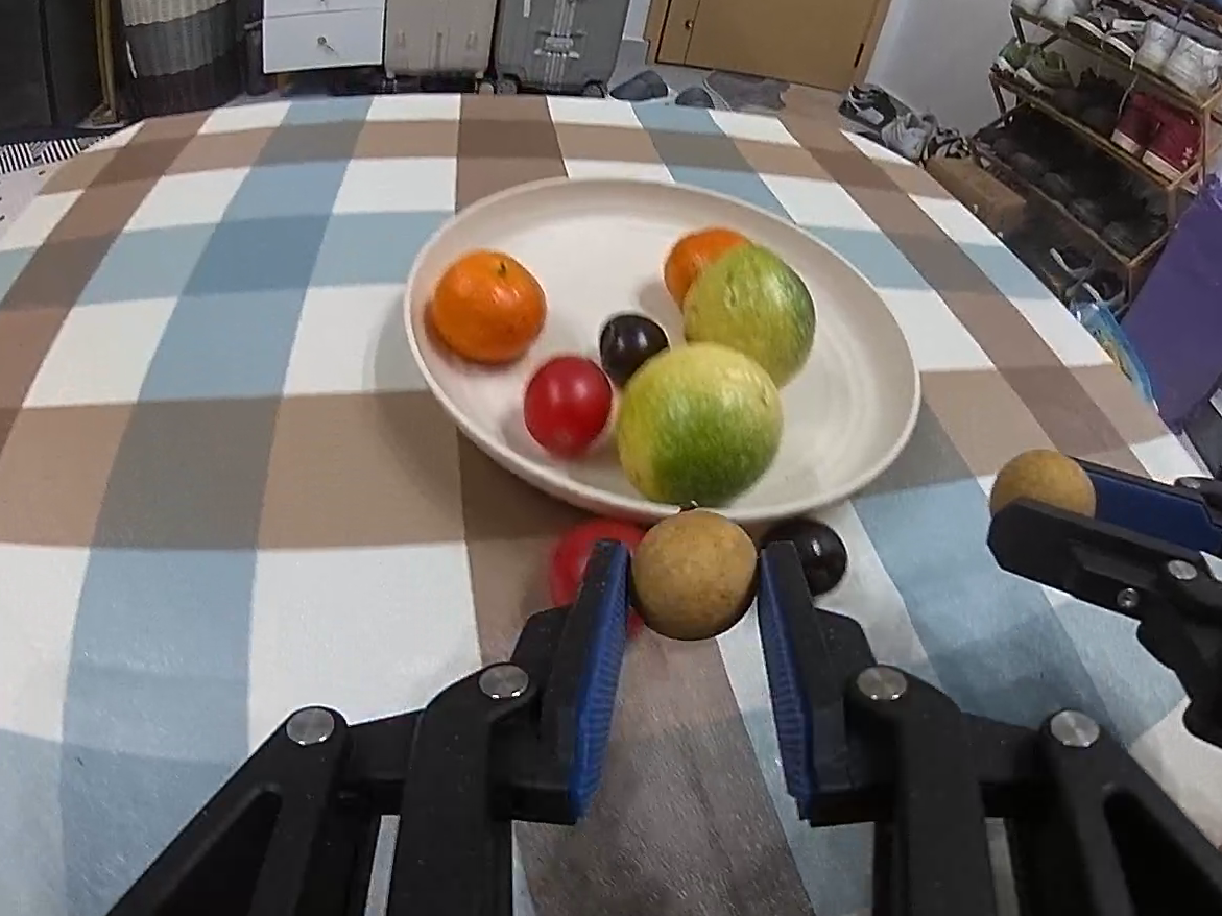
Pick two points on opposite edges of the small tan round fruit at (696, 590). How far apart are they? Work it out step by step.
True size: about 2.7 cm
Endpoints: (690, 510), (700, 641)
Apparent size = sqrt((700 - 690)^2 + (641 - 510)^2) = 131 px
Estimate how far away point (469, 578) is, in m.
0.206
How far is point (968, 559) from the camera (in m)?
0.257
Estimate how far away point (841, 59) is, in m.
2.713
